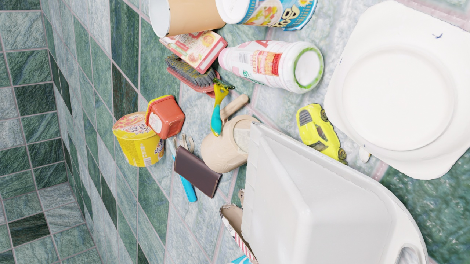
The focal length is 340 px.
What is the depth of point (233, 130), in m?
0.573
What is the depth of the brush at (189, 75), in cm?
68.9
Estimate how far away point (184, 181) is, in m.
0.843
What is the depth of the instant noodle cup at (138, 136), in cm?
94.7
